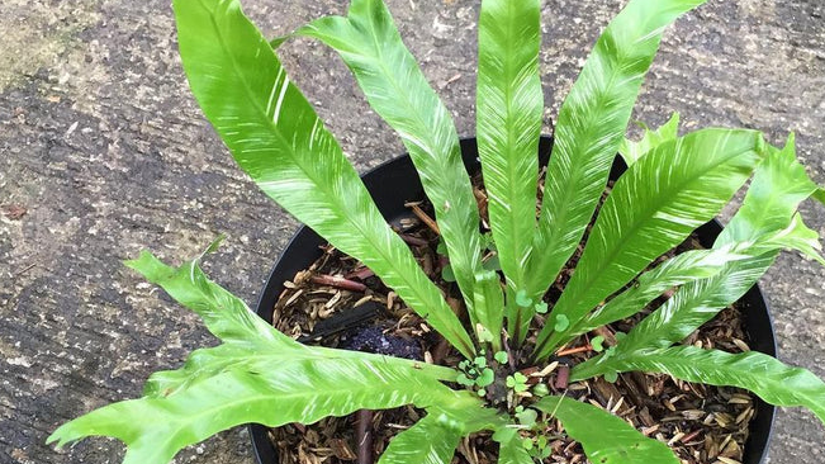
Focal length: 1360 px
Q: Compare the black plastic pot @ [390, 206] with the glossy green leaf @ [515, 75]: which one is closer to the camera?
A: glossy green leaf
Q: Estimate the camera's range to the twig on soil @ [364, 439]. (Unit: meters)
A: 0.511
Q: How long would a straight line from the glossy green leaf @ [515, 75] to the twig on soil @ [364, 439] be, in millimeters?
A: 149
